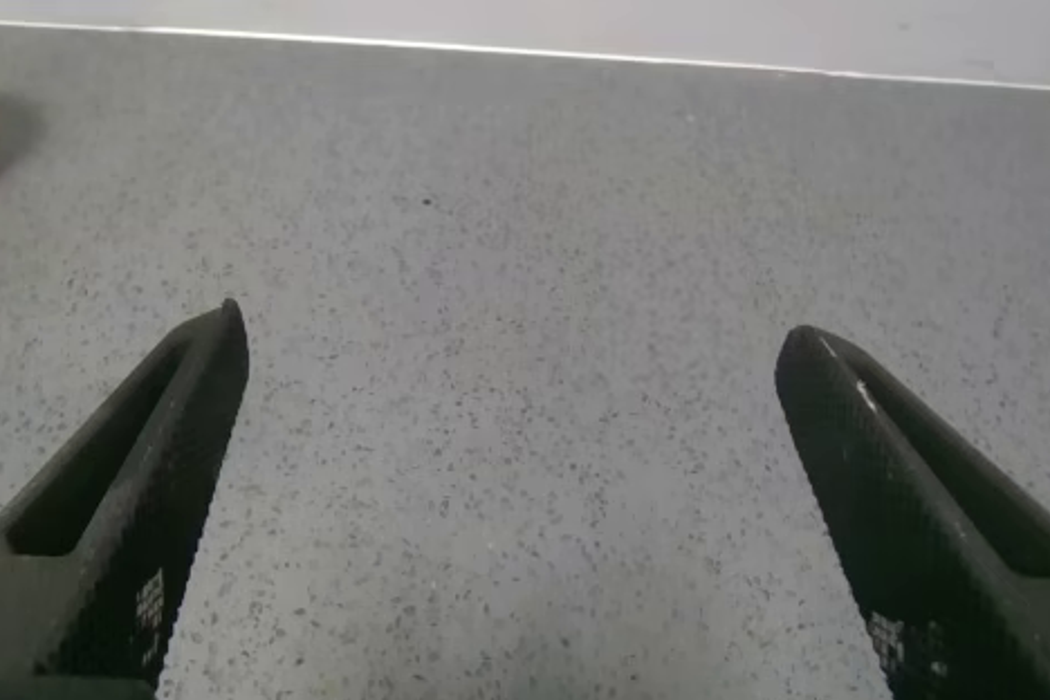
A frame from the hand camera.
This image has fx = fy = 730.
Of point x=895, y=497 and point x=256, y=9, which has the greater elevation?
point x=895, y=497
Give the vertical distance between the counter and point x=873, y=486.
176 millimetres
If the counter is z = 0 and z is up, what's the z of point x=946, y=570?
182 millimetres
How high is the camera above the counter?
252 millimetres
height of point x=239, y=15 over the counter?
16 millimetres
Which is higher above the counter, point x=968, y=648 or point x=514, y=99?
point x=968, y=648
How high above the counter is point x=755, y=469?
0 millimetres
